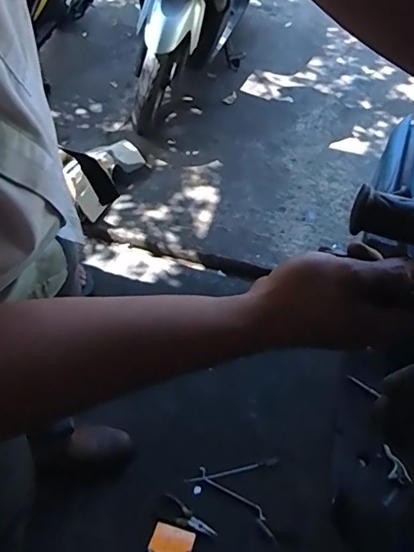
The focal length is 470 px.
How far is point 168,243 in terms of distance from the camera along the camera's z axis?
5.782ft

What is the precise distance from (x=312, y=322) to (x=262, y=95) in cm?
232.2

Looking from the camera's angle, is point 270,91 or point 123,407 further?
point 270,91

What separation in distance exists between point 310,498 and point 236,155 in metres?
1.417

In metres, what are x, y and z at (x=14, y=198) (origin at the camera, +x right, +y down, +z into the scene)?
(-0.125, -0.051, 0.303)

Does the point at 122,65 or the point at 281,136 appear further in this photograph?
the point at 122,65

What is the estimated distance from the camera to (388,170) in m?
1.468

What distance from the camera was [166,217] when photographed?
6.043ft

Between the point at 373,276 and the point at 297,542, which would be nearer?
the point at 373,276

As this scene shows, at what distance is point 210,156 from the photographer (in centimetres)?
207.3

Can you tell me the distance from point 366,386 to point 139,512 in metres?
0.607

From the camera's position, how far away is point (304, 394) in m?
1.319

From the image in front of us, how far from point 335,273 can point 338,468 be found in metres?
0.819

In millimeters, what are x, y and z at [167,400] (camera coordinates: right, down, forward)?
(-115, 362, 1399)

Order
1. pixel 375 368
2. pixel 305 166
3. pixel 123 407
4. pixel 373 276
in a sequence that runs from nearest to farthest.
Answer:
pixel 373 276
pixel 375 368
pixel 123 407
pixel 305 166

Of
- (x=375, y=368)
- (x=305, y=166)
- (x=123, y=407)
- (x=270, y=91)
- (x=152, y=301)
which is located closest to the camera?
(x=152, y=301)

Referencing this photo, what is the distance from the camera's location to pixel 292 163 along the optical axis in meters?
2.075

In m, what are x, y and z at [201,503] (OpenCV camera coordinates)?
(-0.014, 0.554, 1.182)

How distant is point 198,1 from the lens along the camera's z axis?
177.3cm

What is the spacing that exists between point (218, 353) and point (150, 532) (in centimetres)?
96.9

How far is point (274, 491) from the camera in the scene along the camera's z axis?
119.7cm

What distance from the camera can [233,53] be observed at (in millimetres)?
2505

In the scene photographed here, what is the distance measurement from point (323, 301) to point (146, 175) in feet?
5.707
